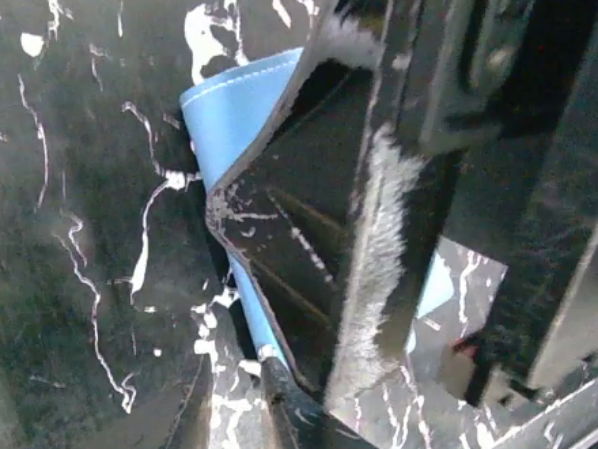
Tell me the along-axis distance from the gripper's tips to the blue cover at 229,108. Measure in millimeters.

70 millimeters

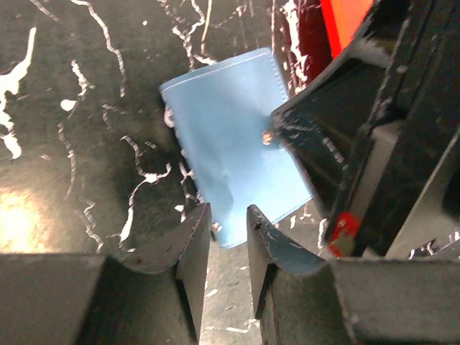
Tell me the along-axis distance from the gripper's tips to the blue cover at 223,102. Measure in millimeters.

55 millimeters

